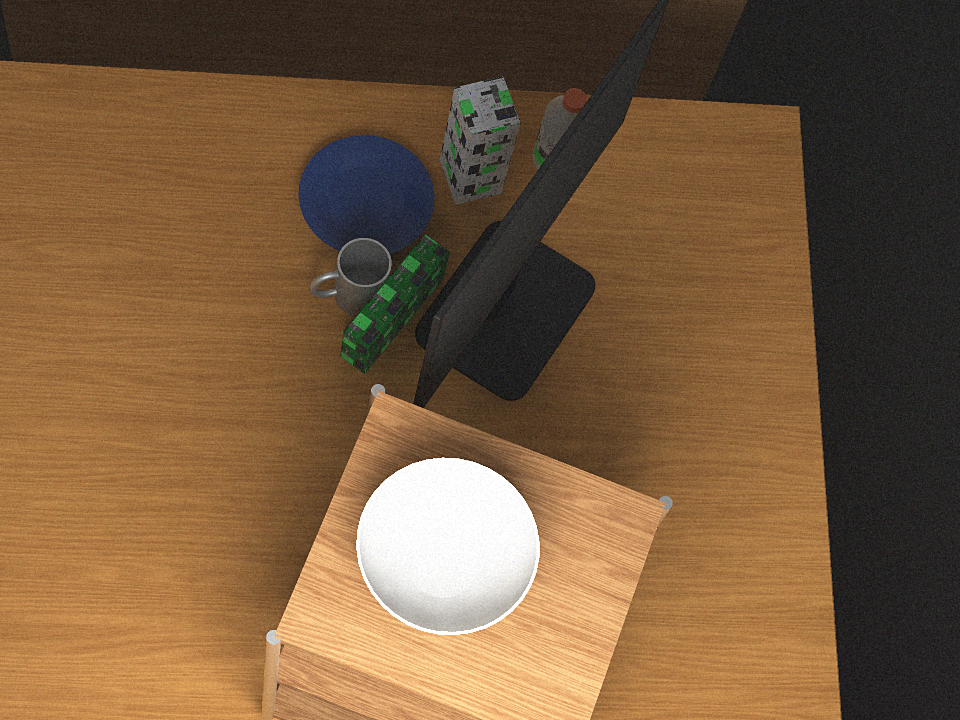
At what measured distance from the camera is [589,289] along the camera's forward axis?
8.672 ft

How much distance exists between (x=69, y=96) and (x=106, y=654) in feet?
2.53

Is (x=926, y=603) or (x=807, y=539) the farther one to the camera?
(x=926, y=603)

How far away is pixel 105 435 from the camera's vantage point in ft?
8.20

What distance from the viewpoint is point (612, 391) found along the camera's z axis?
2.60 m

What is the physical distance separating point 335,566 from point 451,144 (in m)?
0.75

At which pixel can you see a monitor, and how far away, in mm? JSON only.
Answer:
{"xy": [546, 276], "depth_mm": 2643}

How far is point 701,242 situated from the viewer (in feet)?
8.86

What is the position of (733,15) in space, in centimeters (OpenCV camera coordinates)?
(41.4, -56.3, 322.8)

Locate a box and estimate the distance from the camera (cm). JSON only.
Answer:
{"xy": [479, 139], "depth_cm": 251.5}

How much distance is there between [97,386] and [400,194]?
0.48m

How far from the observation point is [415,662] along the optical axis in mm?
2042

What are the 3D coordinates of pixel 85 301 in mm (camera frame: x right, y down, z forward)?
(-512, -76, 2565)

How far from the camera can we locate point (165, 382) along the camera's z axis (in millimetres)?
2536

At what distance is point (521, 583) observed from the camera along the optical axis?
2.04m

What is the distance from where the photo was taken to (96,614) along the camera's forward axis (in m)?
2.41

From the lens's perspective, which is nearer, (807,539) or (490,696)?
(490,696)

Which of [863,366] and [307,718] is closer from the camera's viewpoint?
[307,718]

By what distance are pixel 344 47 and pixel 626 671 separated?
4.323 feet
